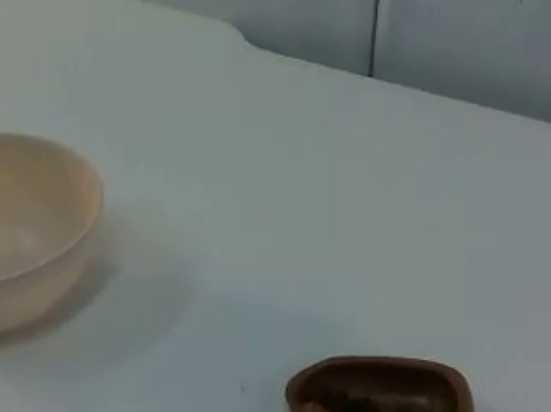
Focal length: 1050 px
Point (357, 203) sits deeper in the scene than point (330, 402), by 0.165 m.
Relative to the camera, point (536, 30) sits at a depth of 0.786 m.
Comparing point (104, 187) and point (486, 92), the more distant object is point (486, 92).
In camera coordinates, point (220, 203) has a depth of 0.708 m.
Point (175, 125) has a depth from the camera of 0.785 m.
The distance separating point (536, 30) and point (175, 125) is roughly 0.269 m.
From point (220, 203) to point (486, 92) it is 0.250 m.
